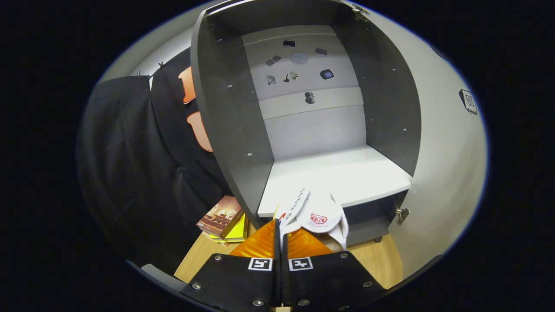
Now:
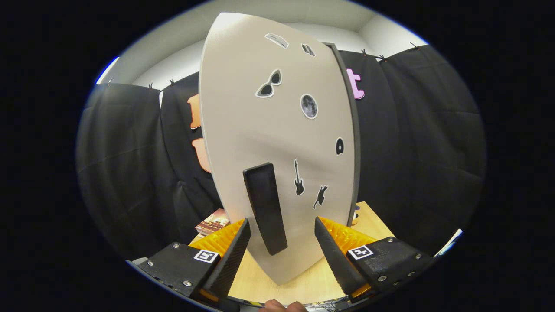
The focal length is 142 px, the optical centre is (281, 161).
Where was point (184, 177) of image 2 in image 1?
[184, 161]
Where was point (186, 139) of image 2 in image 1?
[181, 116]
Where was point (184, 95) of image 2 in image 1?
[175, 72]
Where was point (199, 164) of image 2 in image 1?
[198, 143]
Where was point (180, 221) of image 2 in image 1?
[184, 215]
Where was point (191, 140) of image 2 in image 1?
[186, 116]
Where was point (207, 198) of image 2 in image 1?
[213, 182]
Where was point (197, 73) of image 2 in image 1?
[187, 49]
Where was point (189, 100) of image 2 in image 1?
[180, 76]
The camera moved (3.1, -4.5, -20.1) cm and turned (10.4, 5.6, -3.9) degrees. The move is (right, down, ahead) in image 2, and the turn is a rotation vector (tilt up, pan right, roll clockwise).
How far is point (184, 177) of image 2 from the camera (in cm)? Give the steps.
In image 1: (184, 161)
Lens distortion: too large to triangulate
Depth by eye ≈ 88.8 cm
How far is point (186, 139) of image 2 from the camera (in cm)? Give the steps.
In image 1: (181, 116)
Lens distortion: too large to triangulate
Depth by eye ≈ 84.3 cm
